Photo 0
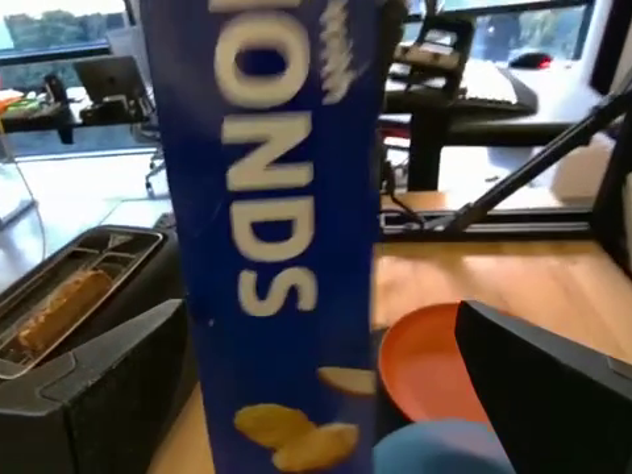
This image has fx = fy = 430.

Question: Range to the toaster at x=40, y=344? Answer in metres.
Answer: The toaster at x=40, y=344 sits about 0.295 m away.

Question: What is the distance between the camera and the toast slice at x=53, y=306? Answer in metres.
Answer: Close to 0.308 m.

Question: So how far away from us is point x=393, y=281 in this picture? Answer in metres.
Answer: The depth is 0.628 m.

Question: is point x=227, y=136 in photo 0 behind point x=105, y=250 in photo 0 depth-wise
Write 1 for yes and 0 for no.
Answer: 0

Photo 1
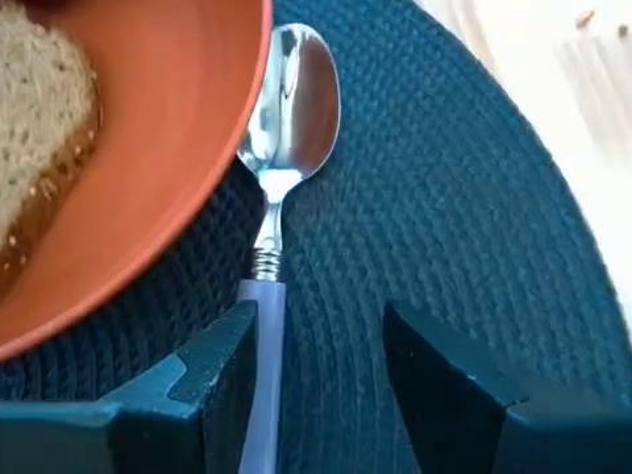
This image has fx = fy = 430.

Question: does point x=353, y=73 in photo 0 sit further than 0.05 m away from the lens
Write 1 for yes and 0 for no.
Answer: 1

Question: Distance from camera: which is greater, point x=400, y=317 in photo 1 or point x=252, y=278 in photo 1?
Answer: It's point x=252, y=278 in photo 1.

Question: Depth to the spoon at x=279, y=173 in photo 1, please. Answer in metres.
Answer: It's roughly 0.125 m from the lens.

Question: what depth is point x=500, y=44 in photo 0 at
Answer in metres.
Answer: Somewhere near 3.136 m.

